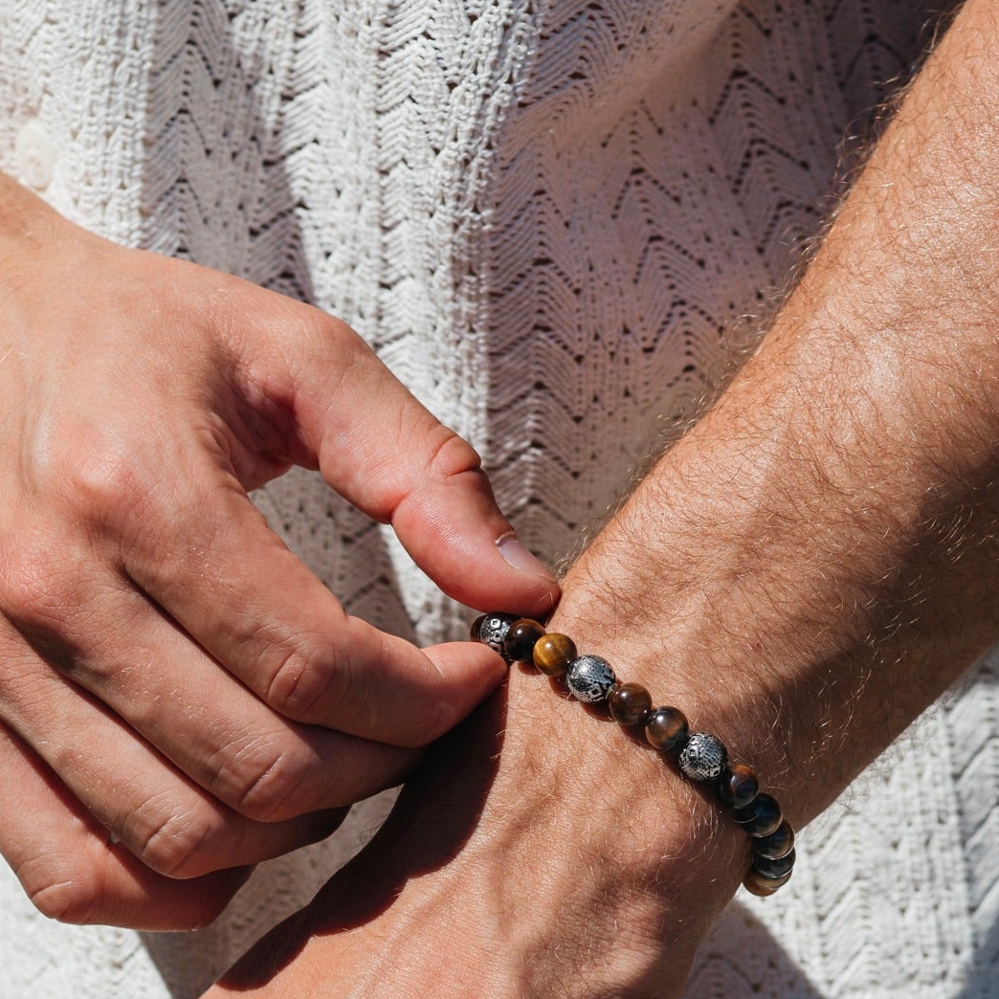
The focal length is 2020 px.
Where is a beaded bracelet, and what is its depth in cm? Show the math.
Pixel: (659, 733)
Edges: (484, 613), (793, 850)
Apparent size = sqrt((793 - 484)^2 + (850 - 613)^2) = 389 px
True size ≈ 6.6 cm
Depth = focal length * true size / apparent size = 2020 * 6.6 / 389 = 34.3 cm
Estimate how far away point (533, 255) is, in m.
0.384
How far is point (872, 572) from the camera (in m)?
0.341
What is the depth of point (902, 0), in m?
0.412
